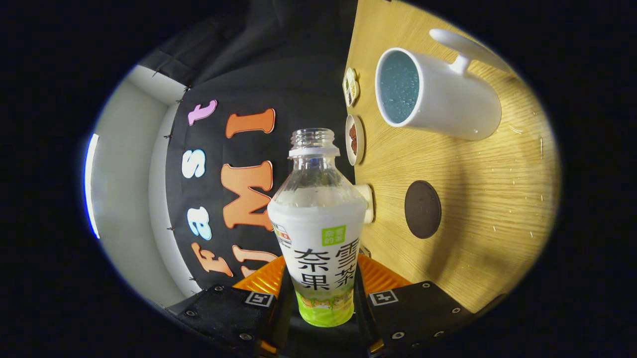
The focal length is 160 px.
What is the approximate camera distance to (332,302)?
3.84 inches

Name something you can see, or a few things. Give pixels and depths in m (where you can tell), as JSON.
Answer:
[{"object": "clear plastic bottle", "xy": [318, 223]}, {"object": "round dark coaster", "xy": [422, 209], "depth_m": 0.216}, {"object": "white cup", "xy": [443, 97], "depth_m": 0.064}, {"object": "wooden table", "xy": [497, 209]}]

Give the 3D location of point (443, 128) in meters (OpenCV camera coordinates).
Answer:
(0.087, -0.048, 0.087)

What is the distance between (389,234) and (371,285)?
28.8 centimetres

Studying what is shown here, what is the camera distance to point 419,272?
19.4cm

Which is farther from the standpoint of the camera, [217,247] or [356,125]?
[217,247]

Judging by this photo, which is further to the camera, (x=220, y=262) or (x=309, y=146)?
(x=220, y=262)

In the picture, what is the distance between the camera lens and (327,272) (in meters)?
0.09

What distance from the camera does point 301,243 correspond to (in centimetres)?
8.2

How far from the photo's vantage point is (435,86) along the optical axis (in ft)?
0.20

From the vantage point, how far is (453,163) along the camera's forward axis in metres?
0.15

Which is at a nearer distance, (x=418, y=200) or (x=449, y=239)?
(x=449, y=239)

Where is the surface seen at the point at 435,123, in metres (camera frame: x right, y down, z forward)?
(0.075, -0.048, 0.082)

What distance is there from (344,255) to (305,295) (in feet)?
0.19

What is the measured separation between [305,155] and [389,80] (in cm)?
10.5

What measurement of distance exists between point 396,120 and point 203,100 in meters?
1.39

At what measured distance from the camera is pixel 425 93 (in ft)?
0.21

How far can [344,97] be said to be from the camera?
76.1cm
